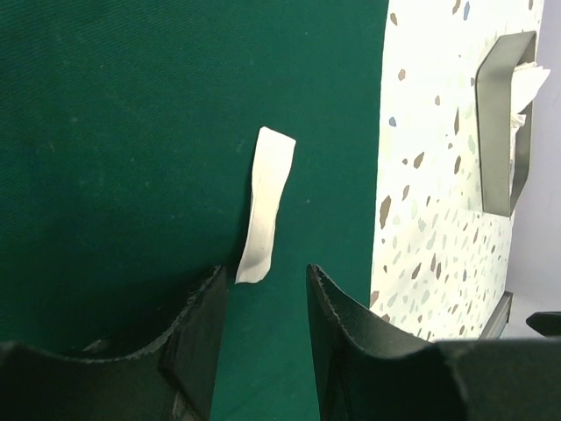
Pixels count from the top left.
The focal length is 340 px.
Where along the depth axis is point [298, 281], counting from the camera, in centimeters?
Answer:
18.8 cm.
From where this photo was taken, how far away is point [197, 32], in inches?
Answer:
4.7 in.
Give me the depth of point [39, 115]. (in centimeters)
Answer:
9.2 cm.
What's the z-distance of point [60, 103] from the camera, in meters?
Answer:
0.095 m.
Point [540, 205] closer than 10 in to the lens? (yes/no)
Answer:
No.
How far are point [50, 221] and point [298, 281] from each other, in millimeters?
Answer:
122 mm.
